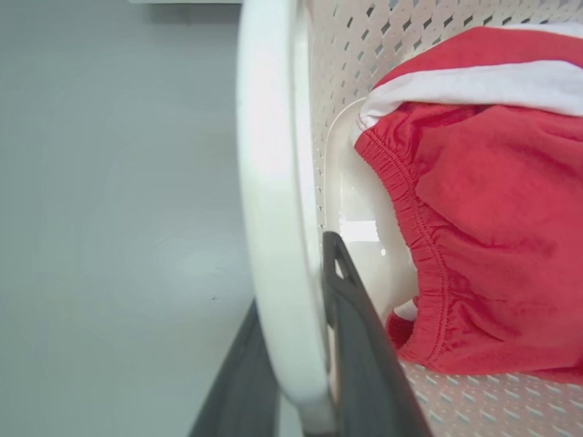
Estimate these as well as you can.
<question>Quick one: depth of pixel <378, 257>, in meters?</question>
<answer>About 0.188 m from the camera.</answer>
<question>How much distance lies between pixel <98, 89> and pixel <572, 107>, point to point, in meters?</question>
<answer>0.286 m or so.</answer>
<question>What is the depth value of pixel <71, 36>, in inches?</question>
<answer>Looks like 8.6 in.</answer>
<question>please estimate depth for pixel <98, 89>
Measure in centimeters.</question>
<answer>21.7 cm, roughly.</answer>
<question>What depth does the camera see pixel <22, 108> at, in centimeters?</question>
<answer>It's about 21.1 cm away.</answer>
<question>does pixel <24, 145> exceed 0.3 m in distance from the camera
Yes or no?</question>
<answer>No.</answer>
